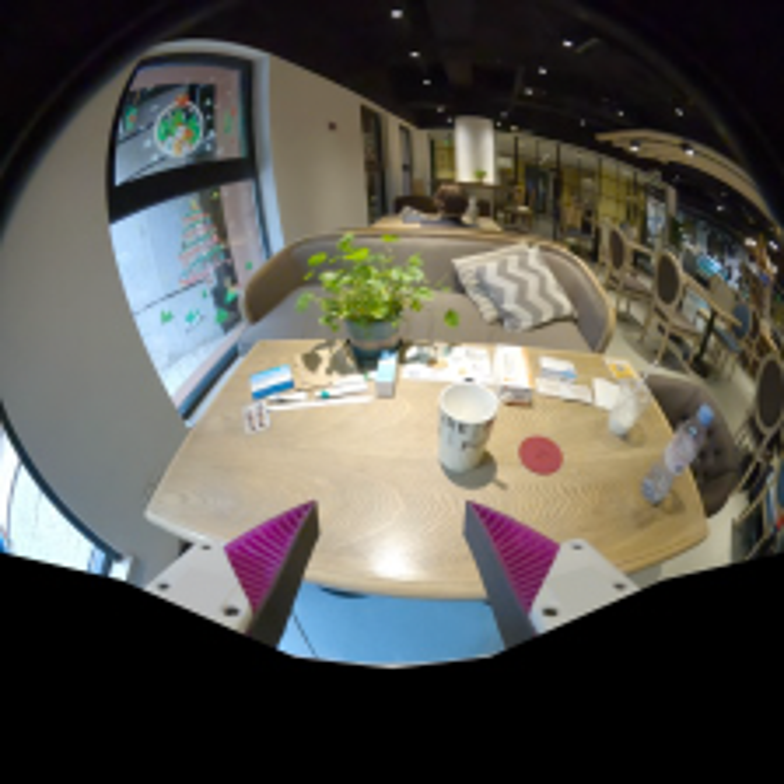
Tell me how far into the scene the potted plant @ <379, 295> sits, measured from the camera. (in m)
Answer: It's 0.634 meters away.
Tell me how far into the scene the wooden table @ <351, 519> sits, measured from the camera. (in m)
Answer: It's 0.443 meters away.
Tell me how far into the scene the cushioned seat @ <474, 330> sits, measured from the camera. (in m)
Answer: It's 1.298 meters away.
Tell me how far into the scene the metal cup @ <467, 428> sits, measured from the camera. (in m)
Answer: It's 0.425 meters away.
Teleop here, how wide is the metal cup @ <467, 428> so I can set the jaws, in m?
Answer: Looks like 0.078 meters.
